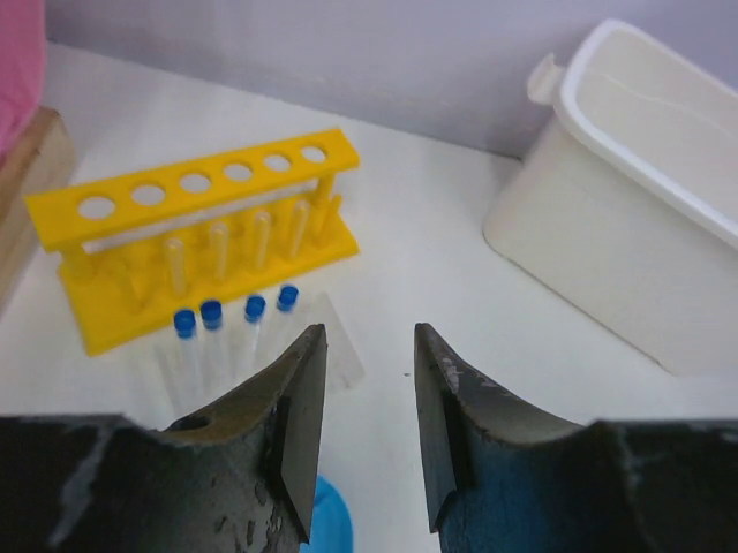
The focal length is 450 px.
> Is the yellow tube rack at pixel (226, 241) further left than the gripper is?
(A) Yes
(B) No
A
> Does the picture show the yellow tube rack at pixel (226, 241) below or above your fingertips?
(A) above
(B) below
A
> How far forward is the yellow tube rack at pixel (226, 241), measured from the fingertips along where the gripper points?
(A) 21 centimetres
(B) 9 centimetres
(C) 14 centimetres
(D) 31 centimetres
C
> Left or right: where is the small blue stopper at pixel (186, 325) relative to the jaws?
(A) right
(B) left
B
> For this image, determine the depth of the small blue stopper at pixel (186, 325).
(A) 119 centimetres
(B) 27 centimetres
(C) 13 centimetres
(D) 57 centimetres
B
